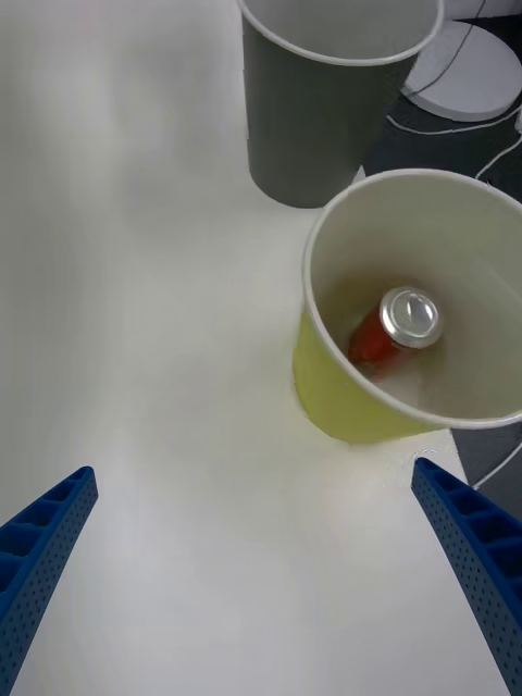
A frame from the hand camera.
Give me the depth of the point at column 58, row 639. Answer in centimetres. Reply in plain English. Answer: Roughly 39.0 centimeters.
Give me the depth of the point at column 265, row 562. Answer in centimetres. Reply in plain English. Answer: Roughly 43.5 centimeters.
Give me the depth of the point at column 182, row 136. Answer in centimetres. Reply in plain English. Answer: Roughly 64.1 centimeters.
Give me the depth of the point at column 221, row 464. Answer in centimetres. Reply in plain English. Answer: Roughly 46.6 centimeters.
Give me the depth of the point at column 181, row 69. Answer in centimetres. Reply in plain English. Answer: Roughly 69.7 centimeters.
Give me the depth of the point at column 293, row 555. Answer in centimetres. Reply in plain English. Answer: Roughly 44.0 centimeters.
What's the depth to the point at column 65, row 235? Answer in centimetres. Reply in plain English. Answer: About 55.4 centimeters from the camera.
Measure how far the point at column 182, row 136 and the point at column 221, row 464 are from each other. Answer in centimetres. Reply in plain English. Answer: Best guess: 48.7 centimeters.
